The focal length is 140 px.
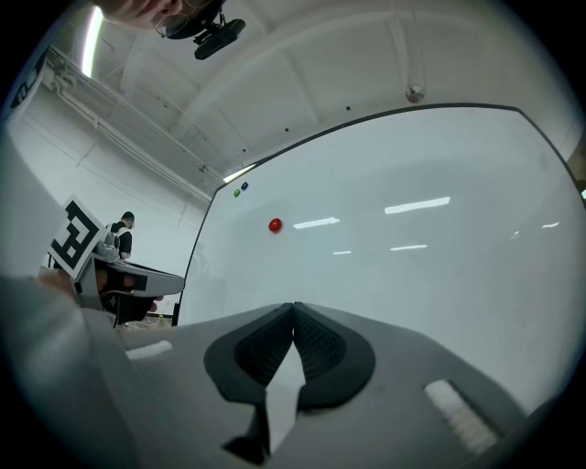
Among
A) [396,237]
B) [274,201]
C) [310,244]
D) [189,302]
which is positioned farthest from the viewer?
[189,302]

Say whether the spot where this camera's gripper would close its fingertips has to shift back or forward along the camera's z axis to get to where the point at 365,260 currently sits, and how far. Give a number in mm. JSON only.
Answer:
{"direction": "forward", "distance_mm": 60}

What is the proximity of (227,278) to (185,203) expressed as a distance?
131.14 inches

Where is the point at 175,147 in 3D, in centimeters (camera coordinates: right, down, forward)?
(-220.8, -160.6, 186.7)

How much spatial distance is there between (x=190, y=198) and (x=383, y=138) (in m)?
3.632

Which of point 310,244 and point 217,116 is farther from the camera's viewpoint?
point 217,116

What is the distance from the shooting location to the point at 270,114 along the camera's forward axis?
1908mm

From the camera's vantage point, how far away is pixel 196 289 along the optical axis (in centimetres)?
39.1

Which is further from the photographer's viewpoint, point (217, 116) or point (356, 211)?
point (217, 116)

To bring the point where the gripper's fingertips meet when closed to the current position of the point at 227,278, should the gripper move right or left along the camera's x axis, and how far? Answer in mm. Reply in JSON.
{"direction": "left", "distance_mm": 155}

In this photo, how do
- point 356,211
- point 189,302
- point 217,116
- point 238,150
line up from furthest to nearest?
point 238,150 → point 217,116 → point 189,302 → point 356,211

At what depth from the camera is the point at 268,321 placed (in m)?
0.075

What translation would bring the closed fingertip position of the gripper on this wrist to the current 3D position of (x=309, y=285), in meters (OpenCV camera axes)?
(0.031, 0.024, 0.089)

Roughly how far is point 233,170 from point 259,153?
76.5 cm

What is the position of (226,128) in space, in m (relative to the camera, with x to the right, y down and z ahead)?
(-1.274, -1.987, 2.123)

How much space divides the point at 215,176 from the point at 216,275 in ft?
8.948

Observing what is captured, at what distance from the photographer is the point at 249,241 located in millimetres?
316

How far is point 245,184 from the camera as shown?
441 millimetres

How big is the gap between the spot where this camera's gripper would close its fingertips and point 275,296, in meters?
0.127

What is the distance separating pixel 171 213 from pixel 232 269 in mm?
3205

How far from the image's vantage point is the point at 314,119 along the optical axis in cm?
191.9

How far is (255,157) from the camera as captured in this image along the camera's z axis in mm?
2605

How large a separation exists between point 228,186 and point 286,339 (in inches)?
24.33

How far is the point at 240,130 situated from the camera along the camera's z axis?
217.7cm

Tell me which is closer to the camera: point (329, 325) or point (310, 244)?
point (329, 325)

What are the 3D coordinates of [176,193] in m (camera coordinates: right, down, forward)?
(-2.574, -0.859, 2.449)

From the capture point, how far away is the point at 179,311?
425 mm
